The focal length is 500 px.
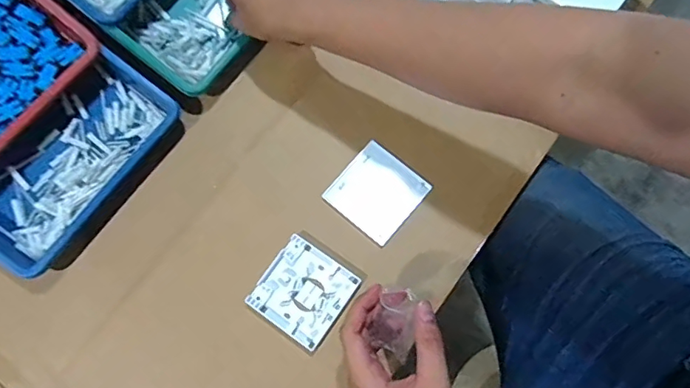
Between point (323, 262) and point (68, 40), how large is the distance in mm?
363

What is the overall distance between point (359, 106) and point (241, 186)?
162 mm

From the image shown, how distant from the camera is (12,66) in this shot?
52.3 cm

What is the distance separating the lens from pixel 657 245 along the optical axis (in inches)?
20.38

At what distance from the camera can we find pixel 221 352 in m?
0.548

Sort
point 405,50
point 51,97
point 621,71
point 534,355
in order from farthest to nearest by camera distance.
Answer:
1. point 51,97
2. point 534,355
3. point 405,50
4. point 621,71

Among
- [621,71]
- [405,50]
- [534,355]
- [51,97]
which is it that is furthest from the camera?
[51,97]

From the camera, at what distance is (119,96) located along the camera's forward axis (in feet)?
1.860

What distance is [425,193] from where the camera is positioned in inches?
21.29

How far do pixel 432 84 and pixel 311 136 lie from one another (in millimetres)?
180

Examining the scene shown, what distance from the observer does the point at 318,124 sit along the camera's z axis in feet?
1.908

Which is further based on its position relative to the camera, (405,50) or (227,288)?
(227,288)

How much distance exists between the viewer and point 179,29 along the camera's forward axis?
1.913 ft

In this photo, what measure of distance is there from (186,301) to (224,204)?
0.379ft

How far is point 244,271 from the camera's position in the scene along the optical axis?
1.855 feet

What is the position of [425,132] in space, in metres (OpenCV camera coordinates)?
(0.091, -0.070, 0.567)

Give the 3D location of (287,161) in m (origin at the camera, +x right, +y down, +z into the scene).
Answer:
(-0.064, -0.036, 0.556)

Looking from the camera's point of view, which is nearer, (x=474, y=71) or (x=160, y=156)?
(x=474, y=71)

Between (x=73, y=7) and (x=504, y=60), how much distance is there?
0.446 m

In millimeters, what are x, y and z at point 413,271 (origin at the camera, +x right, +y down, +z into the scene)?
(71, 81, 524)

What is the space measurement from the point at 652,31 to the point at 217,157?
1.354 ft

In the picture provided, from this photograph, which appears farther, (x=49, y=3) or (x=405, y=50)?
(x=49, y=3)

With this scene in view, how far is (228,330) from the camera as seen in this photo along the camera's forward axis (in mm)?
555
